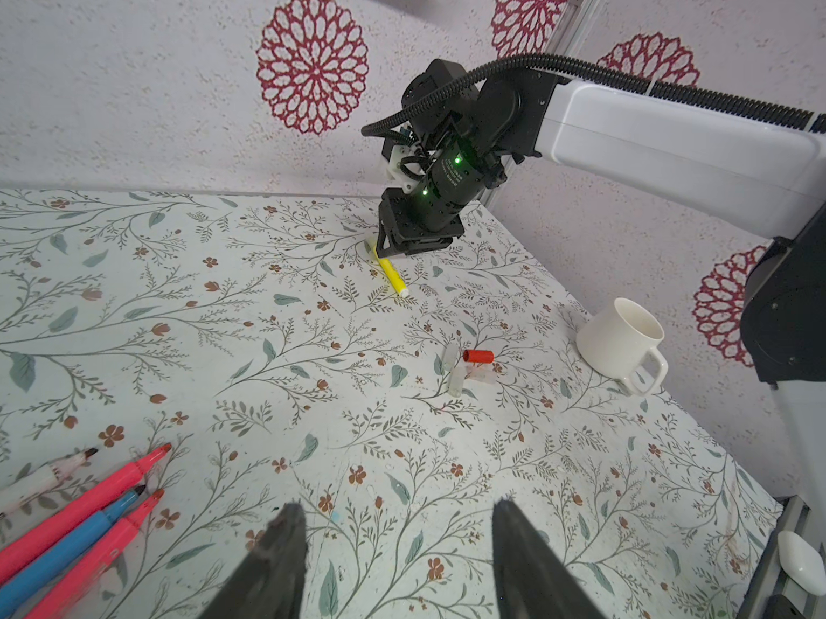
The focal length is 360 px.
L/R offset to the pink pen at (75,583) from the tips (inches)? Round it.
8 inches left.
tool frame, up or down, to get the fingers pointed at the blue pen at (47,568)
Down.
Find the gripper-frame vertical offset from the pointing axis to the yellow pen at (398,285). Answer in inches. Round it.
4 inches down.
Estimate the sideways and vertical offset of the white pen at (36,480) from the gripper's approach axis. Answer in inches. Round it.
9 inches left, then 4 inches down.
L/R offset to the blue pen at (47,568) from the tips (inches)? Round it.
8 inches left.
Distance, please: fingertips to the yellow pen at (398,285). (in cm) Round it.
43 centimetres.
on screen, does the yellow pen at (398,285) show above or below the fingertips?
Above.
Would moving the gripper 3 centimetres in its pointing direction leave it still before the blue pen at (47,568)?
Yes.
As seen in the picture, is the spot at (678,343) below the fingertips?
No.
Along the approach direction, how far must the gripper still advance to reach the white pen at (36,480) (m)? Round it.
0.11 metres.
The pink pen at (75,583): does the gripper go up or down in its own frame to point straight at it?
Down.
